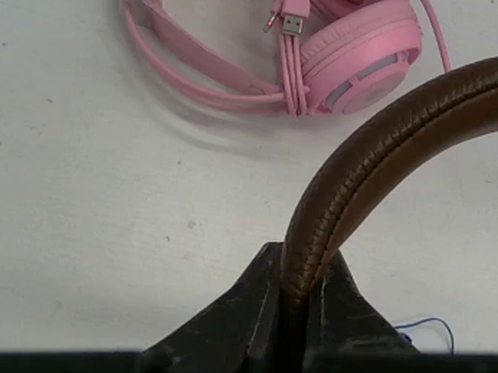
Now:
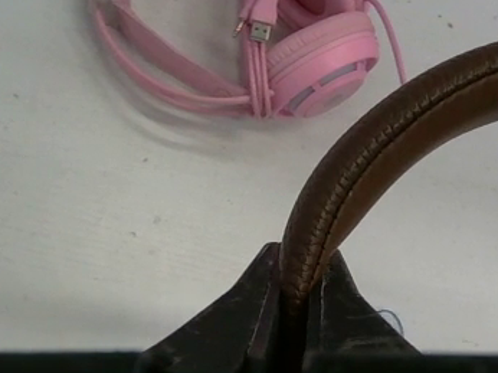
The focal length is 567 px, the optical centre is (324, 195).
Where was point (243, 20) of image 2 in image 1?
[275, 14]
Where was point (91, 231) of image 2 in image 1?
[124, 236]
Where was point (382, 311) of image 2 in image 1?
[430, 319]
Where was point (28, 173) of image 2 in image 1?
[61, 178]
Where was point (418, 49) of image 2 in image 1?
[468, 38]
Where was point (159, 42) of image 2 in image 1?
[188, 40]
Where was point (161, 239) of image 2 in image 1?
[196, 244]
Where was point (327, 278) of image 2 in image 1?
on the gripper
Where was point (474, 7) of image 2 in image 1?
out of view
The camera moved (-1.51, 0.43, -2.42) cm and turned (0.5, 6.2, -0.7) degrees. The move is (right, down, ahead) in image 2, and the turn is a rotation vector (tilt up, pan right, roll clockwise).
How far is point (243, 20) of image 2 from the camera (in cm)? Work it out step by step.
Same point in image 1: (275, 14)
Lens distortion: small
Corrected for the turn = (275, 14) rotated by (-0.5, -6.2, 0.7) degrees = (215, 16)
Shift in x = 215 − 243 = -28 px
Pixels from centre = 215 − 324 = -109 px
Depth = (focal length × move right − pixels from centre × move ahead) ÷ shift = (567 × (-1.51) − (-109) × (-2.42)) ÷ (-28) = (-856.17 − 263.78) ÷ (-28) = -1119.95 ÷ (-28) = 40.0 cm
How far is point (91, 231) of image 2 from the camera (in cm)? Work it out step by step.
Same point in image 1: (124, 236)
Lens distortion: small
Corrected for the turn = (124, 236) rotated by (-0.5, -6.2, 0.7) degrees = (51, 240)
Shift in x = 51 − 91 = -40 px
Pixels from centre = 51 − 324 = -273 px
Depth = (focal length × move right − pixels from centre × move ahead) ÷ shift = (567 × (-1.51) − (-273) × (-2.42)) ÷ (-40) = (-856.17 − 660.66) ÷ (-40) = -1516.83 ÷ (-40) = 37.9 cm
